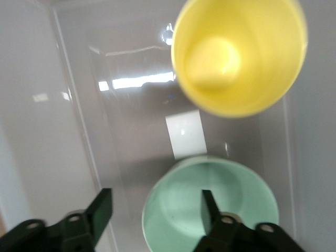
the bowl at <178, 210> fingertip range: 0.077 meters
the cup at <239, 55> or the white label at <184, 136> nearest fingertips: the white label
